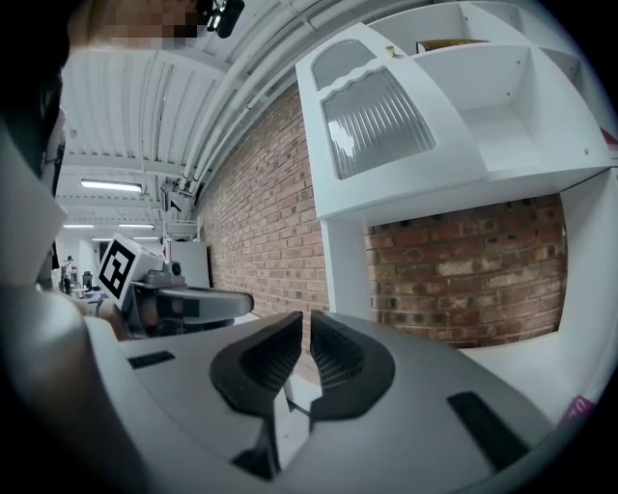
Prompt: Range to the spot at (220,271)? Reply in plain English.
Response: The camera is separated from the spot at (220,271) by 63.9 inches.

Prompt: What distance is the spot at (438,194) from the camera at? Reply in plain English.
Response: The estimated depth of the spot at (438,194) from the camera is 7.1 inches.

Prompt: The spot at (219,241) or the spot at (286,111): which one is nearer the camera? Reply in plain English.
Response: In this photo, of the spot at (219,241) and the spot at (286,111), the one closer to the camera is the spot at (286,111).

